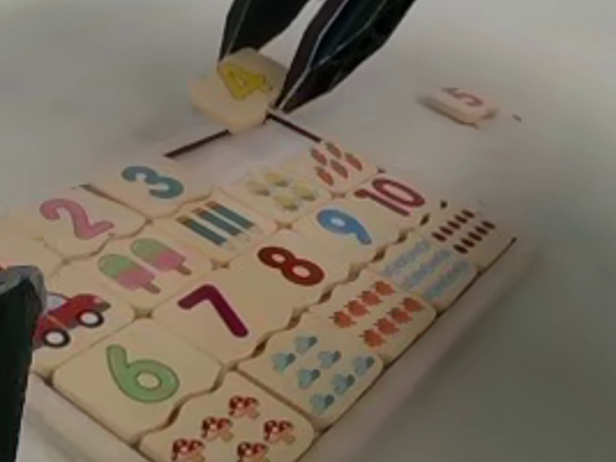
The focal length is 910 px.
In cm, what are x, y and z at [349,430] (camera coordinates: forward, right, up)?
(22.6, 1.0, -4.9)

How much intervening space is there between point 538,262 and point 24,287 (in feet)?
0.86

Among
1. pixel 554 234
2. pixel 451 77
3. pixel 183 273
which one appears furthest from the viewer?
pixel 451 77

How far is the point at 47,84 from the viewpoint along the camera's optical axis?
1.117 ft

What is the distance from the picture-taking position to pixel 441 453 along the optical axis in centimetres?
23.0

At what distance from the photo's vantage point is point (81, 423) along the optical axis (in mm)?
200

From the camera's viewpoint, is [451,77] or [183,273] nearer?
[183,273]

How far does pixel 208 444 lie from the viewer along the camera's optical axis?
205 millimetres

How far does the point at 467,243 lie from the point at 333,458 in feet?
0.41

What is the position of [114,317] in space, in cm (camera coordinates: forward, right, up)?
(23.1, -5.0, -2.2)

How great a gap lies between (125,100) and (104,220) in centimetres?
9.3

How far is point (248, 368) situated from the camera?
0.23 m

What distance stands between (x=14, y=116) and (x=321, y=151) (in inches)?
4.48

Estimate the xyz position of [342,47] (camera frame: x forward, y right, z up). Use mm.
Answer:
(338, 12, 68)

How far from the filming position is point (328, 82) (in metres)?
0.35

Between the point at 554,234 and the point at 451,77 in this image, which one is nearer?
the point at 554,234

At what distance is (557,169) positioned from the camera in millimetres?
411

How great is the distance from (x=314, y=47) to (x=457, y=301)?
11.3 centimetres

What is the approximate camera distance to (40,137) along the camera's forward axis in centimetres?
30.4

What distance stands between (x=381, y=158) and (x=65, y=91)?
0.13m

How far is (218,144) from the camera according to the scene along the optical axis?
335mm

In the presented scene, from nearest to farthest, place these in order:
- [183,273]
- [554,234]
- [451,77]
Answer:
[183,273] < [554,234] < [451,77]
